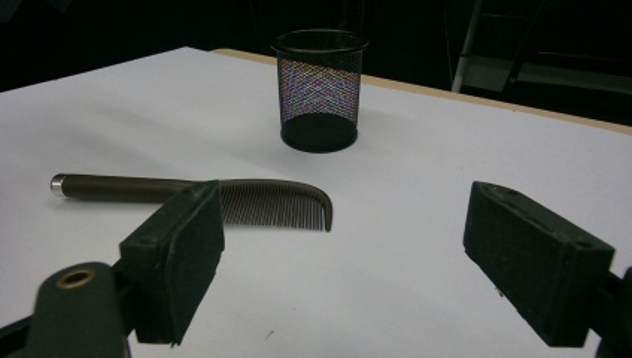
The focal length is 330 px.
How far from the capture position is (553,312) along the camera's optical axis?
0.069 meters

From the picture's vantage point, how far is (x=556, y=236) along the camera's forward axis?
0.222 feet

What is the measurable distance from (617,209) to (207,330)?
310mm

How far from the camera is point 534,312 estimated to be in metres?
0.074

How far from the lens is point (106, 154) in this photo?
31.9cm

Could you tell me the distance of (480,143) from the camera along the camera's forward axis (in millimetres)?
335

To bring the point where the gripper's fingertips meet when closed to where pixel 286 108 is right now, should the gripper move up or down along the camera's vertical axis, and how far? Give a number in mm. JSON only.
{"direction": "up", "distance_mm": 74}

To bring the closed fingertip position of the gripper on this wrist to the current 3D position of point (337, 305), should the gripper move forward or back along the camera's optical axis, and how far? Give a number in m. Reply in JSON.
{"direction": "forward", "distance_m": 0.074}

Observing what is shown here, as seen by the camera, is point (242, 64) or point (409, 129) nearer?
point (409, 129)

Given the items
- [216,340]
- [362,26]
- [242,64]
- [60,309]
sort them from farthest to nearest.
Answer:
[362,26], [242,64], [216,340], [60,309]

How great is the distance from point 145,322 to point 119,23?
147.5 cm

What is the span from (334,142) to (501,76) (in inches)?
60.38

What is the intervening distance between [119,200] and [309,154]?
0.547ft

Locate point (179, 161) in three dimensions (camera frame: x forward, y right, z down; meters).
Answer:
(0.309, -0.130, -0.016)

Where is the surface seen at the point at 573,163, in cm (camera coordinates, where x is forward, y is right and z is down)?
(30.5, 24.5, -1.4)

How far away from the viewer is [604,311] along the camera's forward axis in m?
0.063

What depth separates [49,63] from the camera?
105.5 cm

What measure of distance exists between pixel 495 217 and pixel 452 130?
0.984 ft

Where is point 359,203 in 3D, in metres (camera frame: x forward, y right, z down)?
(0.259, 0.036, 0.020)

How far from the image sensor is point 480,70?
155.4 cm

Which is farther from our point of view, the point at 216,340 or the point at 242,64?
the point at 242,64

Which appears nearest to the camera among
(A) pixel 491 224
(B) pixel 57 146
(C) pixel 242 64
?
(A) pixel 491 224

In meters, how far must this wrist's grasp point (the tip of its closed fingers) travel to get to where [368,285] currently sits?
0.105

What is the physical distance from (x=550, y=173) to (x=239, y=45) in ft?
4.985

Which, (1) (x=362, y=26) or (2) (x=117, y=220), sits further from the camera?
(1) (x=362, y=26)

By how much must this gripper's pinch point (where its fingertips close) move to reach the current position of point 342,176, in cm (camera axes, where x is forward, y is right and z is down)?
(17.7, 1.5, -0.8)

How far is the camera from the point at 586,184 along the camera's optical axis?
0.913ft
